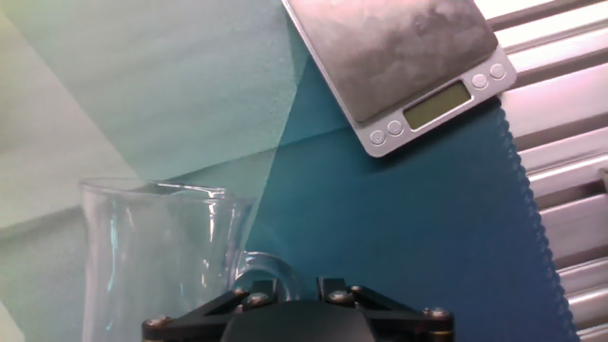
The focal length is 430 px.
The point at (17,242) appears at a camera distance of 0.284 metres.
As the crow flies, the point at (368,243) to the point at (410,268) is 0.031 metres.
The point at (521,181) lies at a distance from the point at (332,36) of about 0.150 metres.
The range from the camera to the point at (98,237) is 0.270 metres.
